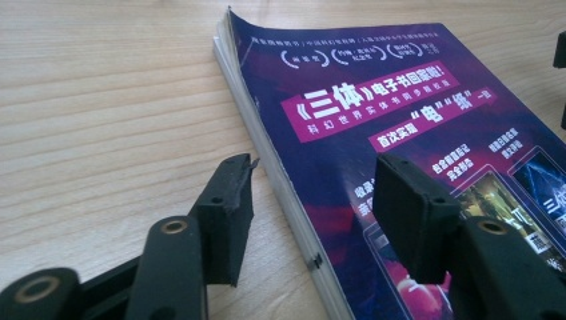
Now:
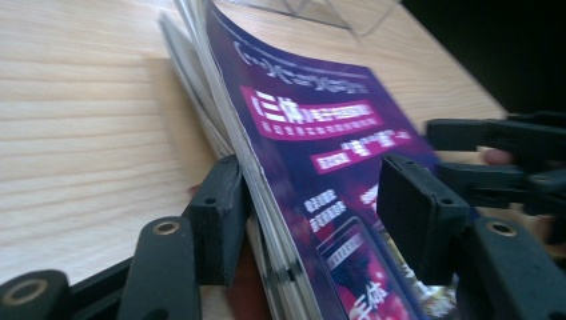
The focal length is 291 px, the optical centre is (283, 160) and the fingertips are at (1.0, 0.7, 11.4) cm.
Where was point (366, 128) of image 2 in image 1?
[438, 92]
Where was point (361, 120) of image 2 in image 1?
[432, 84]
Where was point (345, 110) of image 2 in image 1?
[413, 75]
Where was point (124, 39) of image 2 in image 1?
[198, 39]
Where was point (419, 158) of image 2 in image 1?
[506, 118]
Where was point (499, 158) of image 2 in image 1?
out of view
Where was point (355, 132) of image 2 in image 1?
[426, 98]
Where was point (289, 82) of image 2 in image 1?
[346, 63]
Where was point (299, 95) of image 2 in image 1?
[358, 73]
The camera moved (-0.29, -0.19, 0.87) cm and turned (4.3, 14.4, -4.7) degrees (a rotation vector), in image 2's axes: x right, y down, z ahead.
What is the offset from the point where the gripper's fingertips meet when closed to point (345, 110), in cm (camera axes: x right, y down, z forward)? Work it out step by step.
Match in image 1: (413, 75)
Lens distortion: small
Without the rotation = (413, 75) rotated by (-4.3, -14.4, 4.7) degrees = (336, 111)
Parallax in x = 336 - 345 = -9 px, too small to triangulate
Depth ~ 19.0 cm
Right of the camera = (x - centre x) * depth / focal length = (345 - 283) * 19.0 / 291 = 4.0 cm
Down from the camera = (y - centre y) * depth / focal length = (110 - 160) * 19.0 / 291 = -3.3 cm
Offset = (right, down, depth) - fingertips = (4.0, -3.3, 19.0) - (1.0, 0.7, 11.4) = (3.0, -4.0, 7.6) cm
Is that point where the fingertips would close? no
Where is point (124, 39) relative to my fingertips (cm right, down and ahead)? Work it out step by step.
Match in image 1: (198, 39)
Lens distortion: small
Without the rotation = (198, 39) rotated by (-4.3, -14.4, 4.7) degrees = (125, 42)
Parallax in y = 42 - 39 = 3 px, too small to triangulate
Depth ~ 14.8 cm
Right of the camera = (x - centre x) * depth / focal length = (124 - 283) * 14.8 / 291 = -8.1 cm
Down from the camera = (y - centre y) * depth / focal length = (39 - 160) * 14.8 / 291 = -6.2 cm
Offset = (right, down, depth) - fingertips = (-8.1, -6.2, 14.8) - (1.0, 0.7, 11.4) = (-9.1, -6.9, 3.4) cm
Is that point where the fingertips would close? no
